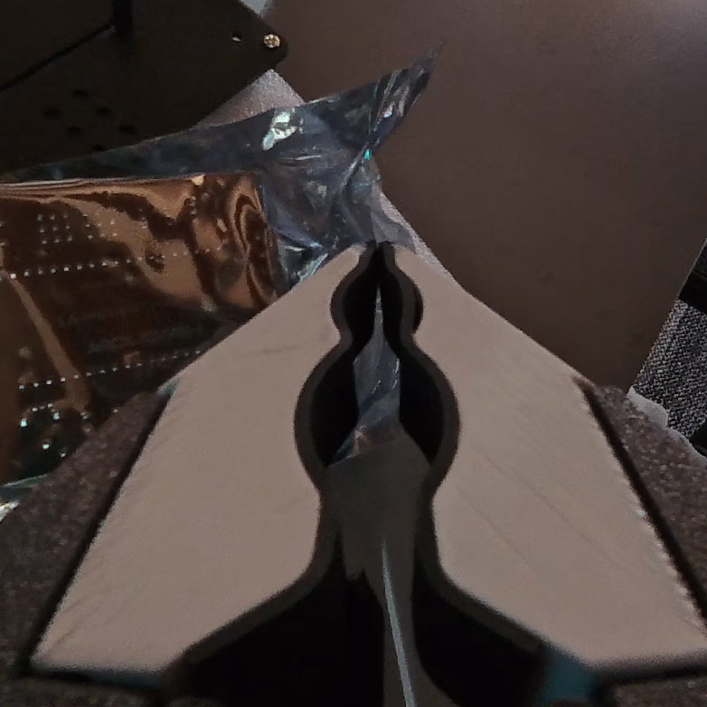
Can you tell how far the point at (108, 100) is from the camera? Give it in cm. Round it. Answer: 20 cm.
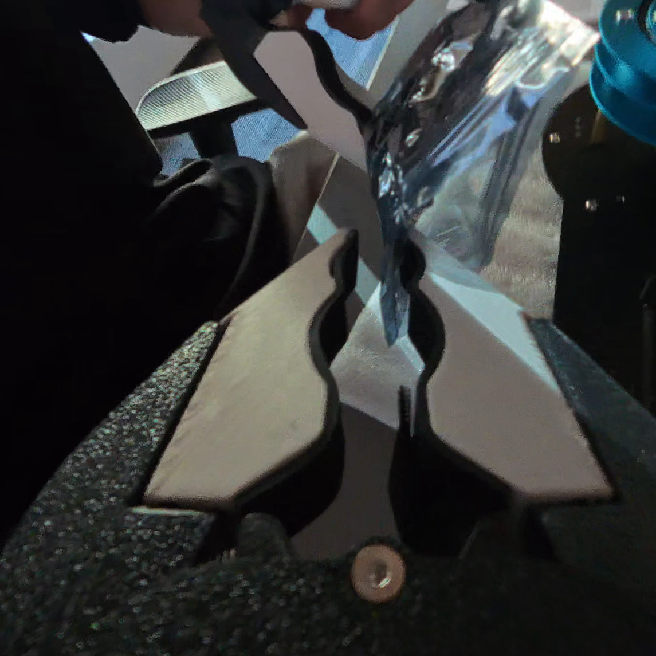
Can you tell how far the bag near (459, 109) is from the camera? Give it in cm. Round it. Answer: 10 cm.
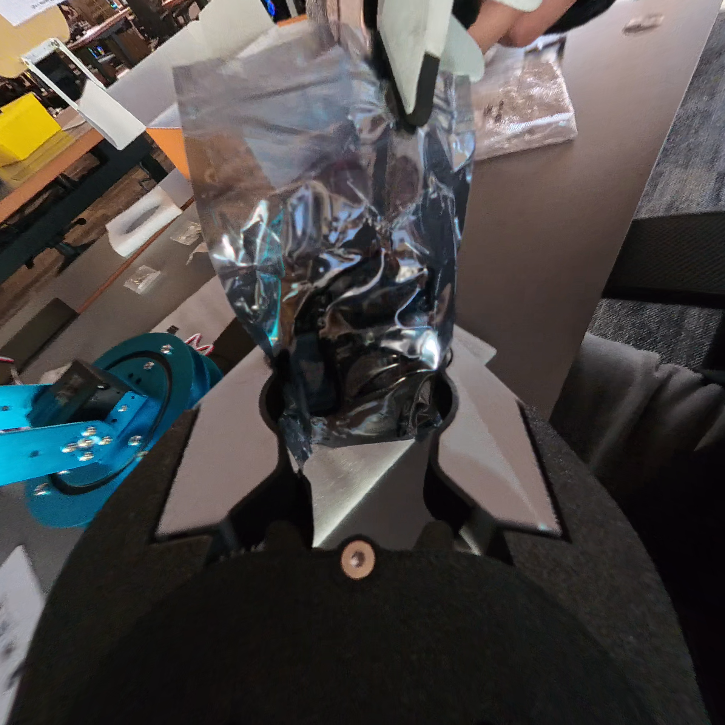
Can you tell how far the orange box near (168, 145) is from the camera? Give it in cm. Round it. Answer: 49 cm.
